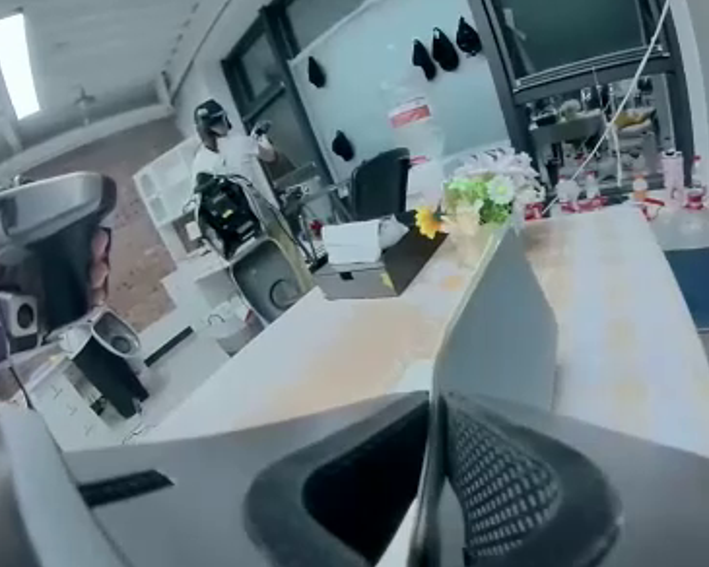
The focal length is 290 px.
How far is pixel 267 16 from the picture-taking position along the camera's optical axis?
6.743ft

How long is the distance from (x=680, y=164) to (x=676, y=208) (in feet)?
0.95

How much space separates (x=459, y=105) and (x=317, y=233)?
2133 mm

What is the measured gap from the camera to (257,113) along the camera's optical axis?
285.7 cm

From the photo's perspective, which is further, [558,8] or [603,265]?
[558,8]

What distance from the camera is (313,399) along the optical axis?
1.284 feet

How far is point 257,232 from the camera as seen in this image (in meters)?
1.57

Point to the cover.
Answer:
(498, 317)

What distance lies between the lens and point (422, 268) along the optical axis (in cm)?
57.2

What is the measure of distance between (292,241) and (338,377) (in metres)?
1.33

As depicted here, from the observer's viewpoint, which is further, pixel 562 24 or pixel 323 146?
pixel 323 146

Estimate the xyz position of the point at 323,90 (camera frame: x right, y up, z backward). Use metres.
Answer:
(-0.332, 1.568, -2.189)

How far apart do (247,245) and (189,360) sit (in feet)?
7.37

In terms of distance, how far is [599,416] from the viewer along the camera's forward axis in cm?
17.2

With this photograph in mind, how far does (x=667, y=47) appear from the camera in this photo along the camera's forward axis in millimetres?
581

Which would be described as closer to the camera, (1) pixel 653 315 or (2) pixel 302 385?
(1) pixel 653 315

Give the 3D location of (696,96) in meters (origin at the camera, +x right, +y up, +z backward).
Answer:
(1.401, 0.804, -0.542)

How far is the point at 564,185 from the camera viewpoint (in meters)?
1.20
